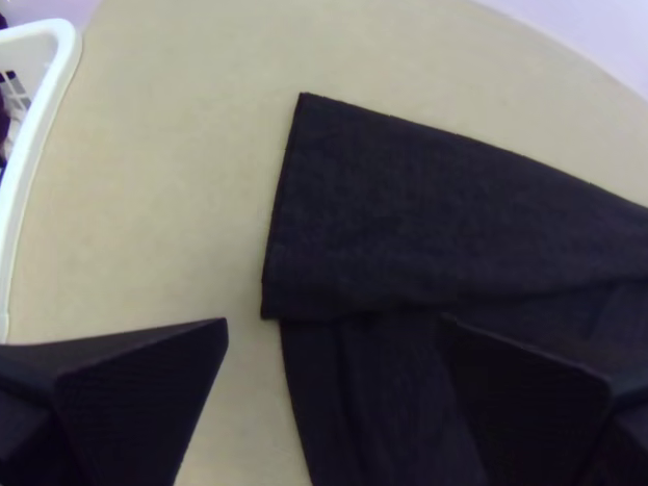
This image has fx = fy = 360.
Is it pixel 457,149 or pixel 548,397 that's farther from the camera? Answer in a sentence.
Of pixel 457,149 and pixel 548,397, the one sitting further away is pixel 457,149.
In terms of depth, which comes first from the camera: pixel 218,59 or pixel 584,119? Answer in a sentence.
For pixel 218,59 versus pixel 584,119, closer to the camera is pixel 218,59.
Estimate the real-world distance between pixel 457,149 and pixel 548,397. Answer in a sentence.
Pixel 548,397 lies at a distance from pixel 457,149 of about 8.2in.
